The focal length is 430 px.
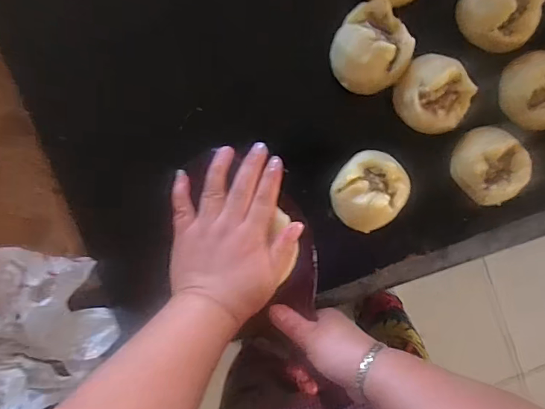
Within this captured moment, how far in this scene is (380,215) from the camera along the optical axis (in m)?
0.411

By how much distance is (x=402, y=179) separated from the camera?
1.359 ft

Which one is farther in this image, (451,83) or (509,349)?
(509,349)

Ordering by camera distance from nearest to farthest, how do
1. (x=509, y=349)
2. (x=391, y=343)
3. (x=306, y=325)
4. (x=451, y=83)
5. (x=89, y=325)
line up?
(x=451, y=83) < (x=306, y=325) < (x=89, y=325) < (x=391, y=343) < (x=509, y=349)

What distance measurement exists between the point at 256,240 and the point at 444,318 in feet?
3.423

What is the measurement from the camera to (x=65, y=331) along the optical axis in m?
0.486

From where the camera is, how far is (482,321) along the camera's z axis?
121.8cm

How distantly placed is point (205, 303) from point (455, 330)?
1088 millimetres

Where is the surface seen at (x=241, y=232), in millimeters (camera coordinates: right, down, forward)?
(-26, 25, 408)

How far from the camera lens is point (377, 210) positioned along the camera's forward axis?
405mm

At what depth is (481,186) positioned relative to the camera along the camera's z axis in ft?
1.323

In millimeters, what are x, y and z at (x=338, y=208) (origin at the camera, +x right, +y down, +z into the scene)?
(68, 4, 430)

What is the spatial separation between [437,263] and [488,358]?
95.1 cm

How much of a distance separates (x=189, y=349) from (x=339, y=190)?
0.633ft

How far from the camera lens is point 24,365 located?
0.507 meters

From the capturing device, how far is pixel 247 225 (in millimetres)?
410

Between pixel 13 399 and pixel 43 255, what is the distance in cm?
14.8

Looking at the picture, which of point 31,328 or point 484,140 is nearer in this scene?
point 484,140

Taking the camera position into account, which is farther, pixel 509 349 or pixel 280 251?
pixel 509 349

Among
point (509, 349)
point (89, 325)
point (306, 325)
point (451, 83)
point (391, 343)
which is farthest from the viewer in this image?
point (509, 349)

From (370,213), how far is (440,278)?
94.9cm

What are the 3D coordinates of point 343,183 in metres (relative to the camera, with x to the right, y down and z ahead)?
(0.071, -0.021, 0.414)

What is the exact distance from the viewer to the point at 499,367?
1211 millimetres
